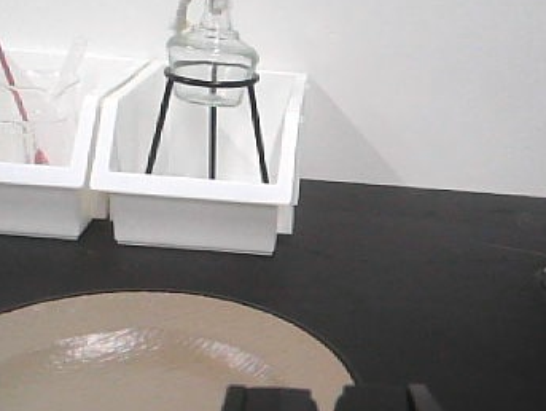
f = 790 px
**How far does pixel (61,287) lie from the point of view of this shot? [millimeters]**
590 mm

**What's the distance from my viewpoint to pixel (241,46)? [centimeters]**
67.8 cm

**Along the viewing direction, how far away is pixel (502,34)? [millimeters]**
780 mm

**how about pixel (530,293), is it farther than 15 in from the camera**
Yes

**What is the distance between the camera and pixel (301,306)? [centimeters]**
56.8 cm

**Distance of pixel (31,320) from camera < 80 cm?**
Yes

